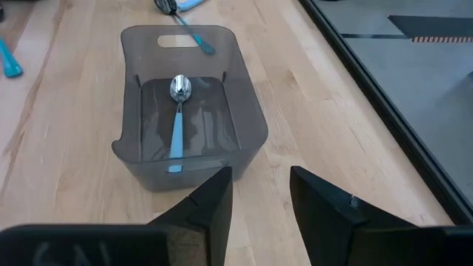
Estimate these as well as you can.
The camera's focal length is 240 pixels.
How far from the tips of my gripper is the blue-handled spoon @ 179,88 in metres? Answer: 0.254
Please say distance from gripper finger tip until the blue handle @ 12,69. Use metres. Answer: 0.392
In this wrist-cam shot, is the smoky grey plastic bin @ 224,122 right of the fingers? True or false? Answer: False
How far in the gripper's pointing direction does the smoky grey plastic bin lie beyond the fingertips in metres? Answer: 0.216
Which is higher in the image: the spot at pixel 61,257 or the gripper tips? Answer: The gripper tips
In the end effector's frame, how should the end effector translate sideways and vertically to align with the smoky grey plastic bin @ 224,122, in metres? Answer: 0.030 to the left / 0.044 down
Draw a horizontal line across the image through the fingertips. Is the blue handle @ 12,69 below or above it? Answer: Above
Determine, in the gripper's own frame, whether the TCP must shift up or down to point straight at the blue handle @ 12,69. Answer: up
